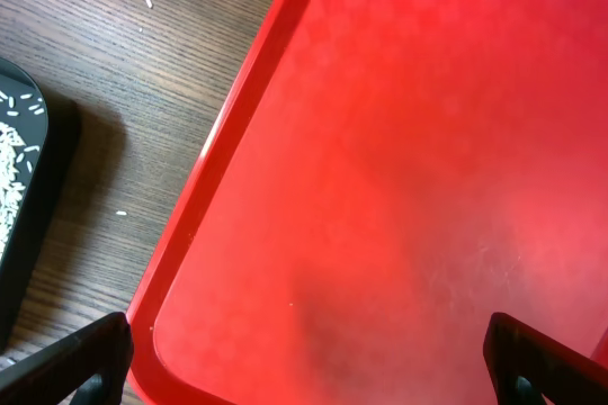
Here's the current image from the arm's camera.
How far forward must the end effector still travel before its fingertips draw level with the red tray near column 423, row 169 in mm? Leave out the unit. 139
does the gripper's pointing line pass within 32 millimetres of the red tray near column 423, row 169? no
